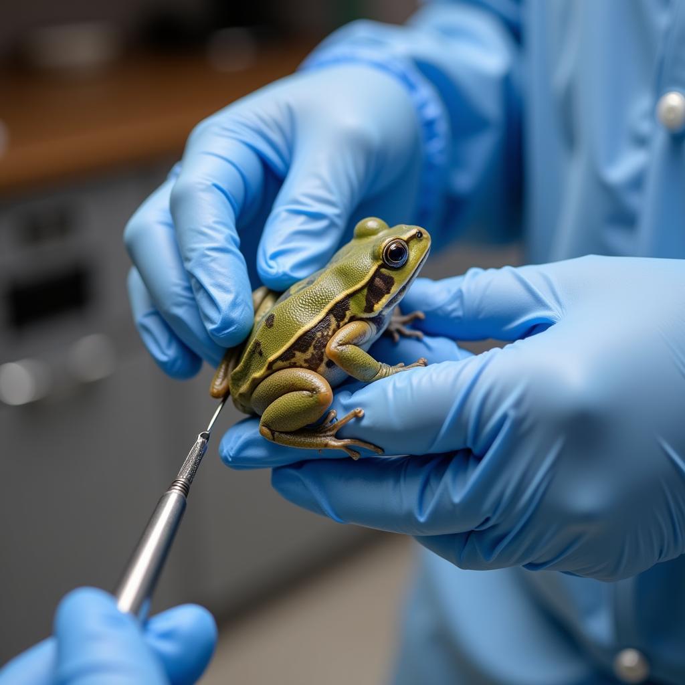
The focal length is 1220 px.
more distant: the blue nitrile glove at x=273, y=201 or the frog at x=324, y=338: the blue nitrile glove
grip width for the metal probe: 0.9 cm
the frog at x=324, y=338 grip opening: 5.3 cm
